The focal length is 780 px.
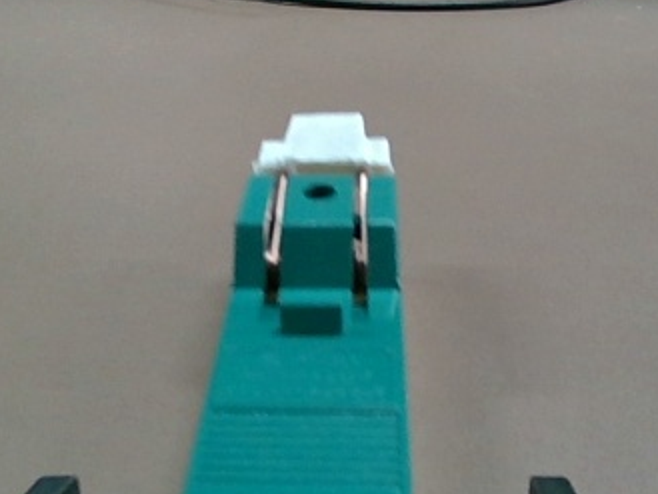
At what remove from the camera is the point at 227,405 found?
0.543 feet

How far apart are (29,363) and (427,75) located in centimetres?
27.2

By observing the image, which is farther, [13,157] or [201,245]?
[13,157]

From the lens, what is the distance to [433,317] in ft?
0.78

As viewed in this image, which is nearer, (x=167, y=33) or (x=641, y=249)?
(x=641, y=249)

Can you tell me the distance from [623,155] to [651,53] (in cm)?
15.3

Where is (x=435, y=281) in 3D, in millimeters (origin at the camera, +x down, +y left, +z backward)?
(11, -35, -255)

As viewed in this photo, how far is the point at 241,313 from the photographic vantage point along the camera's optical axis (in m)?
0.19

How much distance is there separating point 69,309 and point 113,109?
164 millimetres

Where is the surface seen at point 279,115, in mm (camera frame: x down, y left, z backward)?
(-64, 24, -376)

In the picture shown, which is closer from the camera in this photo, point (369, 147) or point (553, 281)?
point (369, 147)

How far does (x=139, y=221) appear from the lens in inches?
11.48

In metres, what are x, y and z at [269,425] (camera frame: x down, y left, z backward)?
(0.036, 0.012, -0.160)

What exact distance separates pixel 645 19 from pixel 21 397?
0.46 m

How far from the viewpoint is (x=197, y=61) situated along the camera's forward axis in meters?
0.44

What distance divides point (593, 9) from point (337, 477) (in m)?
0.47

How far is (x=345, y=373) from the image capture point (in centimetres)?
17.3

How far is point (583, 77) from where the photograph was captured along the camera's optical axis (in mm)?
416

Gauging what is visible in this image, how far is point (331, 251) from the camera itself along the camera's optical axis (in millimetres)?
194

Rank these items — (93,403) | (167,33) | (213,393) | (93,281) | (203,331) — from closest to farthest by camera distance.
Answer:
(213,393), (93,403), (203,331), (93,281), (167,33)

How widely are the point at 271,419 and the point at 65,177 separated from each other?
0.651ft

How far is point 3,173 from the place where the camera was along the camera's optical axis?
1.074 ft

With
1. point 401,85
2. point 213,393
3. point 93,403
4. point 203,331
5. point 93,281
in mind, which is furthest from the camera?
point 401,85
